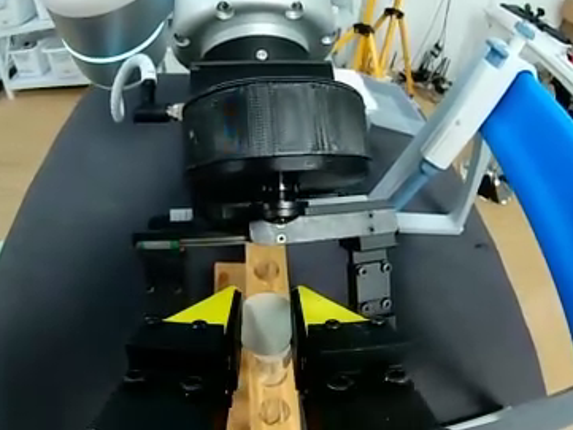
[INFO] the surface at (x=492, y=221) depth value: 152.5 cm
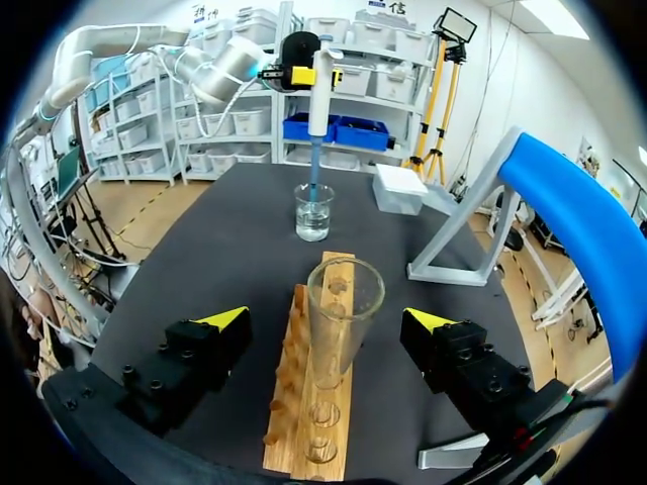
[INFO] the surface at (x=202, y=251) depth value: 33.0 cm
